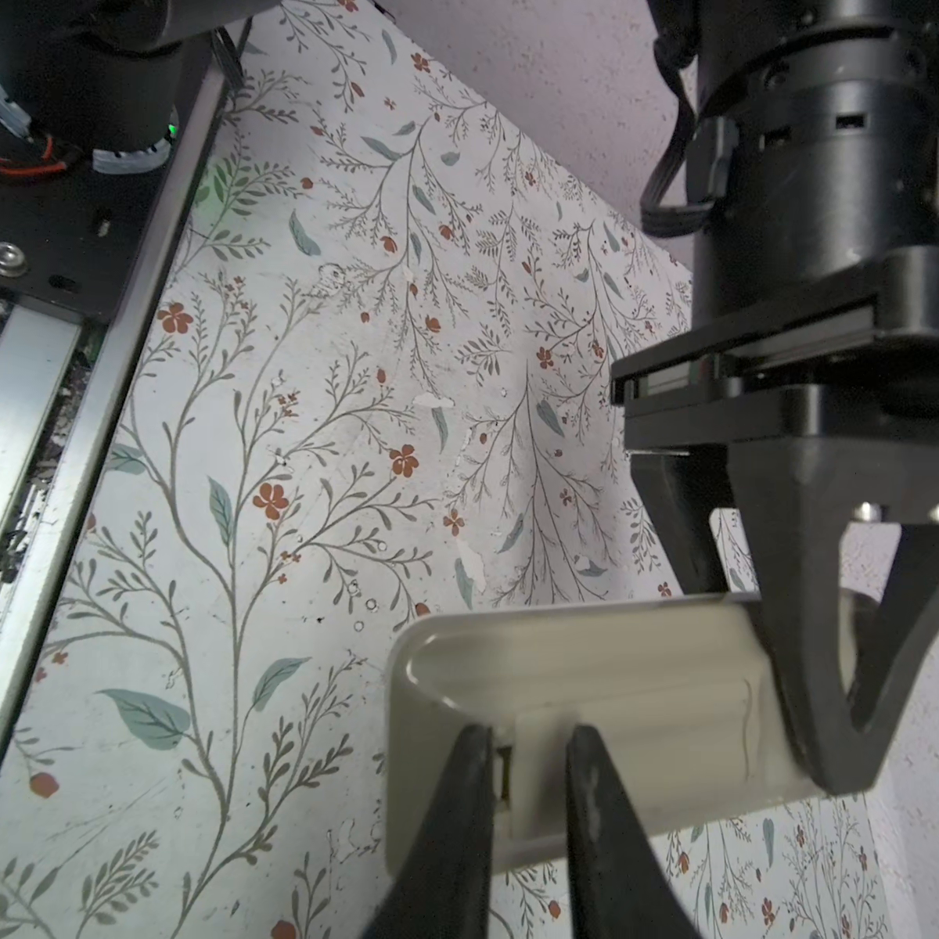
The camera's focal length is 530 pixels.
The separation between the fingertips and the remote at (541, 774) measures 0.008 metres.
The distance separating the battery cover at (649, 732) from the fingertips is 0.029 metres.
